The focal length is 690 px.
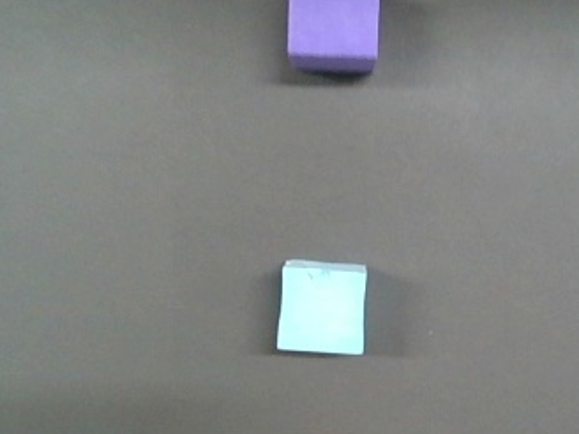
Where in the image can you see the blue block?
[323, 309]

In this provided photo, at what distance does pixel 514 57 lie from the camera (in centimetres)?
52.6

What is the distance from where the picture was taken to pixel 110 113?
0.55m

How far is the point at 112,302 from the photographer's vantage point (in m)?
0.56

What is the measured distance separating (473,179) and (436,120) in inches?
2.13

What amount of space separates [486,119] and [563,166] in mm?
73

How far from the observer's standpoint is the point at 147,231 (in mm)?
553

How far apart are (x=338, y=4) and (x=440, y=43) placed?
0.10 meters

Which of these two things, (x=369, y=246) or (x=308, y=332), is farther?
(x=369, y=246)

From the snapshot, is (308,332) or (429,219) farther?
(429,219)

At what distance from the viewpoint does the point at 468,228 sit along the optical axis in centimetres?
53.3

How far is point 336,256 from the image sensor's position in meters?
0.54

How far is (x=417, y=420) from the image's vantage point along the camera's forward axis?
541 millimetres

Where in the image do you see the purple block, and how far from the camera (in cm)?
(334,18), 48.3 cm

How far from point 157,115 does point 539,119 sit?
0.973ft

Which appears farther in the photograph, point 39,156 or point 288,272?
point 39,156

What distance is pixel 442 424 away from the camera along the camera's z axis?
1.769 feet

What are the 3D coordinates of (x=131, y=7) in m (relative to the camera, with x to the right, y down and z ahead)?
(-0.117, -0.157, 0.548)

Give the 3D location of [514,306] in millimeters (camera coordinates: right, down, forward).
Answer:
(181, 72, 532)
